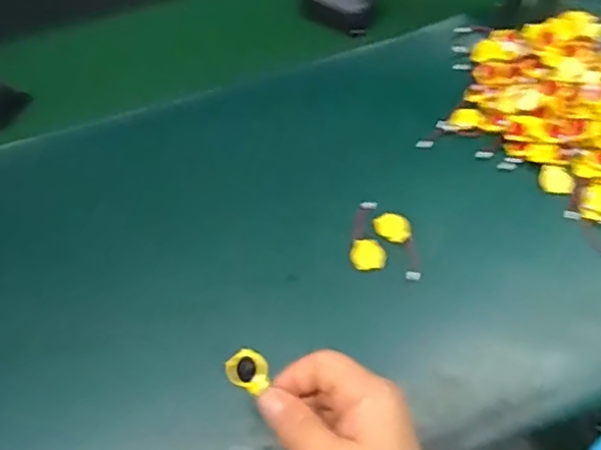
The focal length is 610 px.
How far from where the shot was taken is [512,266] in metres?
0.478

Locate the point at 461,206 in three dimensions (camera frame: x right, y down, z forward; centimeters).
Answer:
(13.1, -1.5, 49.7)

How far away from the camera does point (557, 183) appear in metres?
0.503

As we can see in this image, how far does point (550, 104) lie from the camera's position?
521mm

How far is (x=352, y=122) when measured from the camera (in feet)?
1.734

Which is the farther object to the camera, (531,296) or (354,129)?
(354,129)

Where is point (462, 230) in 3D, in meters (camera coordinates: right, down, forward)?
(0.129, 0.004, 0.488)

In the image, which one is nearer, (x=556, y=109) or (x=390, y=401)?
(x=390, y=401)

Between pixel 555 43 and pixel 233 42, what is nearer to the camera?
pixel 555 43

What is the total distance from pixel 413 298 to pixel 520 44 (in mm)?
260

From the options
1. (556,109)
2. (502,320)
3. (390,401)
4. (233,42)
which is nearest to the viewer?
(390,401)

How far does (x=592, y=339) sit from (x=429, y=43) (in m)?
0.295

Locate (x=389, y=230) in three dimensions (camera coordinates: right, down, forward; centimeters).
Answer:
(7.0, 0.4, 48.3)

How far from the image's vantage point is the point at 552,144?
0.510m

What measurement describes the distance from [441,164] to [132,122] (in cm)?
26.2

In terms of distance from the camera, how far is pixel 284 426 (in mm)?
338

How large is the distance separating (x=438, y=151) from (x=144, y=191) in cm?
25.4

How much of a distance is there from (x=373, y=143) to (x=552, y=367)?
22.5 cm

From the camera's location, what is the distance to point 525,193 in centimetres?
50.1

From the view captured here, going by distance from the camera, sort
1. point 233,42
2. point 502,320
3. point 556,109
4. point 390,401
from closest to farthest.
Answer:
point 390,401
point 502,320
point 556,109
point 233,42

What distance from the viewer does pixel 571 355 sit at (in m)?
0.441

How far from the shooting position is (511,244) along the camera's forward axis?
19.04 inches

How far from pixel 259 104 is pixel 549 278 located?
275 mm
